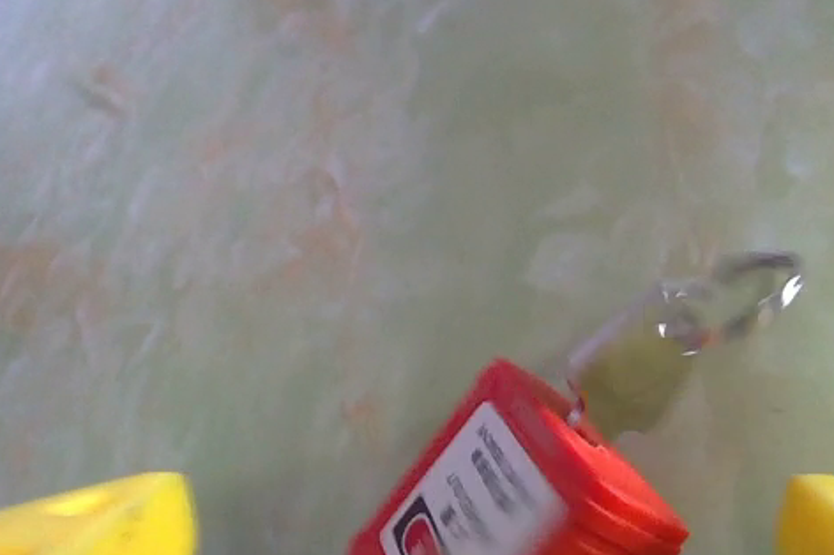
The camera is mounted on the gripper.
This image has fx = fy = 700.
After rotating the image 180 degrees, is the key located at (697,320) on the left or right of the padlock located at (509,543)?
Left
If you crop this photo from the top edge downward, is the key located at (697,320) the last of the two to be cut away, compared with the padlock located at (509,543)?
No
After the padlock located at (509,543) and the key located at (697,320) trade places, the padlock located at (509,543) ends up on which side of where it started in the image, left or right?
Right
